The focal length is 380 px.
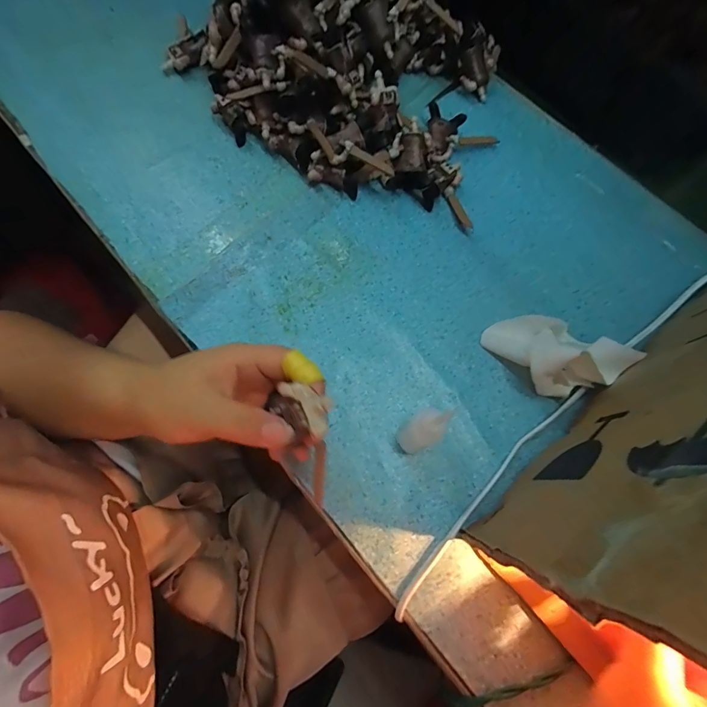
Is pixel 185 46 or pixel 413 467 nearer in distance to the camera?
pixel 413 467

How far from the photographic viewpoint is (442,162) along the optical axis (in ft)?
1.200

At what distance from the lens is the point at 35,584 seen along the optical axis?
0.604 ft

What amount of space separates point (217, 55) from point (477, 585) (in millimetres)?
498

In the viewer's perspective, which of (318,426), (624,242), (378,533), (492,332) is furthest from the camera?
(624,242)

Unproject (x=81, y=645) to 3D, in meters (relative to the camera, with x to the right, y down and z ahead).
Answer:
(-0.131, 0.141, 0.183)

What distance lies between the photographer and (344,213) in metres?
0.358

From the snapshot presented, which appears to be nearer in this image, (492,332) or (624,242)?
(492,332)

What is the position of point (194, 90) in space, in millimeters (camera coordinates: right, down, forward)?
(-169, -281, 405)

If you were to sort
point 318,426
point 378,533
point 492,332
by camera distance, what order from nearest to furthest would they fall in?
point 318,426
point 378,533
point 492,332

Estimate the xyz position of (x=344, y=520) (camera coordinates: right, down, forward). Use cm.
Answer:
(-0.7, 12.2, 27.6)

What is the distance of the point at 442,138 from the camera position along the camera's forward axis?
37.1 cm

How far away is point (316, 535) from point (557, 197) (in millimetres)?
410

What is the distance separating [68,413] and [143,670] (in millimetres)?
170

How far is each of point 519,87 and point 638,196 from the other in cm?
18.2

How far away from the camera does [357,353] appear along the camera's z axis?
0.316 metres

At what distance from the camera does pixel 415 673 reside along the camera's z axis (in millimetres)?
793

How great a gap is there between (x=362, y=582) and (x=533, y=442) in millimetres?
205

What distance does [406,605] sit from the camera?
0.258m

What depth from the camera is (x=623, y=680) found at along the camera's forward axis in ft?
0.647

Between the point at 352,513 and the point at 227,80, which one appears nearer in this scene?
the point at 352,513

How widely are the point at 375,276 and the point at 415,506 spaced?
0.193 metres

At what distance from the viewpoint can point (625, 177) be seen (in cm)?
38.8
